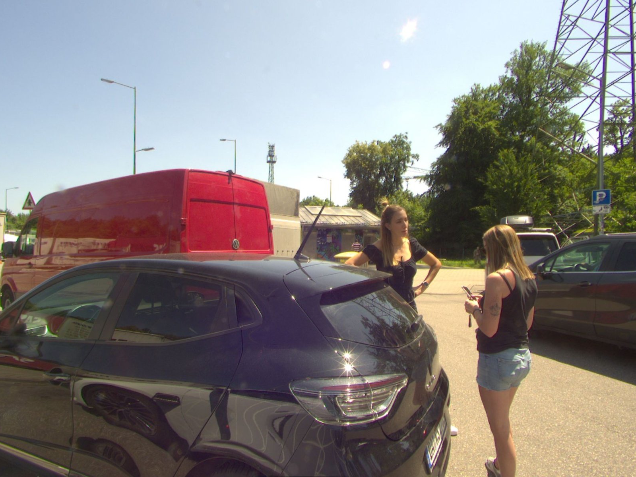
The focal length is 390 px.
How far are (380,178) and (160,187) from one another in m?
60.7

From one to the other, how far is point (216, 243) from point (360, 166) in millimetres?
58754

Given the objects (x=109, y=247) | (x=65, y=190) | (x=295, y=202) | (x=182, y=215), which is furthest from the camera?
(x=295, y=202)

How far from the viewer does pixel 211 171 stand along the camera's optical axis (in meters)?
5.25

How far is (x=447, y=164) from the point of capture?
169ft

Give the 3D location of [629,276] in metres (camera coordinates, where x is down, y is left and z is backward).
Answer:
(0.45, -3.89, -5.06)

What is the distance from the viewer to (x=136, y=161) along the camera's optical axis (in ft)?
87.8

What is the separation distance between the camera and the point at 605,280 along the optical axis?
17.5 ft

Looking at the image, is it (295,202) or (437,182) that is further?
(437,182)

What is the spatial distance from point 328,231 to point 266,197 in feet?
77.4

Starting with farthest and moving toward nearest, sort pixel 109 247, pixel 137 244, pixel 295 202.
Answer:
pixel 295 202 → pixel 109 247 → pixel 137 244

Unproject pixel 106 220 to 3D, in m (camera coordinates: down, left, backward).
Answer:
(-0.26, 3.21, -5.77)

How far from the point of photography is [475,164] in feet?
174

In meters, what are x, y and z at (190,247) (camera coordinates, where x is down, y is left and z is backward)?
(0.10, 1.62, -4.86)

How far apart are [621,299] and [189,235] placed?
5448 millimetres

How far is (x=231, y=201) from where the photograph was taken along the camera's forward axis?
5479 millimetres

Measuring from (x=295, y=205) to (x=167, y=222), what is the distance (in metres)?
4.73

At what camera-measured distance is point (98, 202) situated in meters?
5.97

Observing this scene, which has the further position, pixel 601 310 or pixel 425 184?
pixel 425 184

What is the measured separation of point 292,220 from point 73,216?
456 cm

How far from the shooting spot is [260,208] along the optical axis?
237 inches

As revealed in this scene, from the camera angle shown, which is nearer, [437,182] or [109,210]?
[109,210]

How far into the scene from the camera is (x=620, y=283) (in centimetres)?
505
